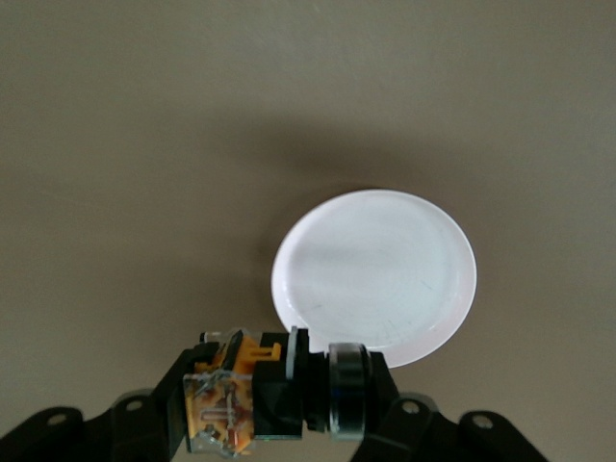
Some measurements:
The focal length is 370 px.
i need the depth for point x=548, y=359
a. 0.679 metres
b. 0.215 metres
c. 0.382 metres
c.
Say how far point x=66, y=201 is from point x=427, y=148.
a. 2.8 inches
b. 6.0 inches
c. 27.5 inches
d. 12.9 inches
d.
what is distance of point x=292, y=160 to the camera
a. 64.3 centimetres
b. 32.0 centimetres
b.
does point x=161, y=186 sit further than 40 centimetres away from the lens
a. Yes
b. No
b.
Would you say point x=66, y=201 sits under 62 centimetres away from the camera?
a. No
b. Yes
b.
